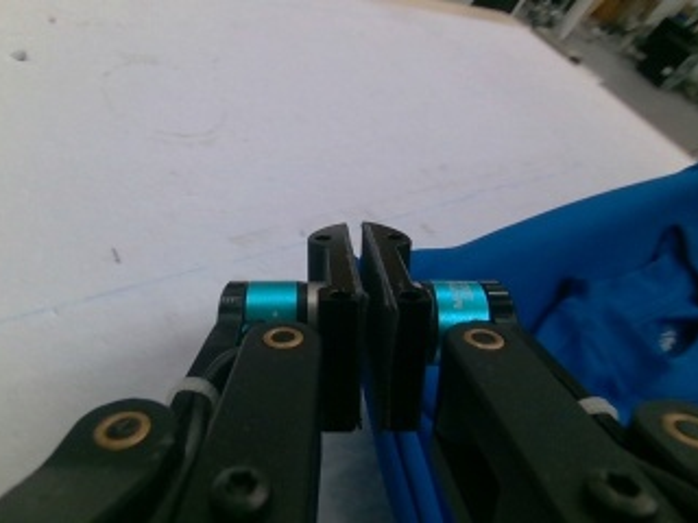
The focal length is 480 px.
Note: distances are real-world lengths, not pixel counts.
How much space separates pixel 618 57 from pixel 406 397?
178.38 inches

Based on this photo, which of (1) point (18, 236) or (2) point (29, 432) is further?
(1) point (18, 236)

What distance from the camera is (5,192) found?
0.430 feet

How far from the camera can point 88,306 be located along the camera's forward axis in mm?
121

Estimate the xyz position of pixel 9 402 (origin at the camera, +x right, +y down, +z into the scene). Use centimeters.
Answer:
(-7.6, 3.1, 9.9)

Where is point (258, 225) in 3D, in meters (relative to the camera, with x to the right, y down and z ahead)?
(-0.033, -0.013, 0.168)

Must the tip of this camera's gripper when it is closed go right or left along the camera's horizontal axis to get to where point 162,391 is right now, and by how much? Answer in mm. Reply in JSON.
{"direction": "left", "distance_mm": 48}

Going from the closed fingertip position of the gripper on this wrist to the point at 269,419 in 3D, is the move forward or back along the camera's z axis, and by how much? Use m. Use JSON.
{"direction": "back", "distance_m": 0.058}

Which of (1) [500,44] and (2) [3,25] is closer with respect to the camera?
(2) [3,25]

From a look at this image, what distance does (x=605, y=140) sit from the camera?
403 millimetres

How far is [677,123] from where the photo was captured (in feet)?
10.610

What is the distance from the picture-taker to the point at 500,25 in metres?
0.512

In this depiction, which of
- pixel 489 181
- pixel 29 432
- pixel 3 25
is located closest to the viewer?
pixel 29 432

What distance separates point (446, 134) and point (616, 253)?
110 millimetres

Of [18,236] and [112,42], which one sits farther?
[112,42]

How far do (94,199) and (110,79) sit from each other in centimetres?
6.9

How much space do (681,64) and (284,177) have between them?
4.442 meters

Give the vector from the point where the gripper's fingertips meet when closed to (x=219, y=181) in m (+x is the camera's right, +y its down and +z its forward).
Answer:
(-0.049, -0.037, 0.060)

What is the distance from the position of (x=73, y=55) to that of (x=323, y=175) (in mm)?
113

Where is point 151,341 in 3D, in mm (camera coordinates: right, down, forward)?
(-53, 21, 123)

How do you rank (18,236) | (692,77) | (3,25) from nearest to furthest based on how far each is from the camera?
(18,236)
(3,25)
(692,77)

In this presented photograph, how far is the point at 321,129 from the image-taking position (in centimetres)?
22.6

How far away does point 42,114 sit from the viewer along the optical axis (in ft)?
0.514

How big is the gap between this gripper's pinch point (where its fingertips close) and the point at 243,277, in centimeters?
5.0

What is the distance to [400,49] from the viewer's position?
340 millimetres

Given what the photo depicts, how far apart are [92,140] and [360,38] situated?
22.0 centimetres

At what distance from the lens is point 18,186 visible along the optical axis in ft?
0.441
